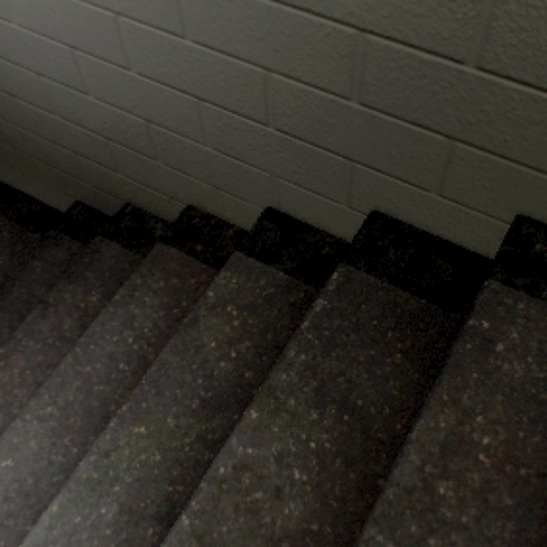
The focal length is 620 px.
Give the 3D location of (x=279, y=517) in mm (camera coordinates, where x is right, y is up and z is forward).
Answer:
(11, -446, 1116)

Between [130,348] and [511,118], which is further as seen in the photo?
[130,348]

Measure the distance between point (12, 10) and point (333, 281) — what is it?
111 centimetres

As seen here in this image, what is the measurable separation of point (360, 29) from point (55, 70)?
3.34ft

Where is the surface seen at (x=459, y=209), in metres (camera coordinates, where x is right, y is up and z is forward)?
(0.39, 0.13, 1.32)

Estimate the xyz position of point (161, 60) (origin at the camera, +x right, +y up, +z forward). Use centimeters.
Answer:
(-26, 50, 146)

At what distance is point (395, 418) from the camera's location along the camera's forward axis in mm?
1204

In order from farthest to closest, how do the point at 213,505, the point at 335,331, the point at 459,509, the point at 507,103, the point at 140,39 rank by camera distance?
the point at 140,39, the point at 335,331, the point at 213,505, the point at 507,103, the point at 459,509

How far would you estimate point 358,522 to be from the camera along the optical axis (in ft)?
3.63

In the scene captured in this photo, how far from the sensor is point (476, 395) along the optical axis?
3.41 ft

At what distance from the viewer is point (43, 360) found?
1.87 m

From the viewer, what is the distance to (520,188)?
1183mm

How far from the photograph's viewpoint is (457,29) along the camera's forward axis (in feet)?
3.28

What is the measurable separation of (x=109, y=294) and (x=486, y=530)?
139 centimetres

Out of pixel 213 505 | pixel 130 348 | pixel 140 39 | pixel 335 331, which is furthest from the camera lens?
pixel 130 348

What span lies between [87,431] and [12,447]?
19 centimetres

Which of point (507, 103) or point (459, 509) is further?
point (507, 103)

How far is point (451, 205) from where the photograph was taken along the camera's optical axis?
132 cm

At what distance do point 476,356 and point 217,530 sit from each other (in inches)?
22.0

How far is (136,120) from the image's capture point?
1.73 meters

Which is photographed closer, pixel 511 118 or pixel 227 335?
pixel 511 118

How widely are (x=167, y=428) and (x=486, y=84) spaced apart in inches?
37.8

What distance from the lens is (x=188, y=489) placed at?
1.32 m
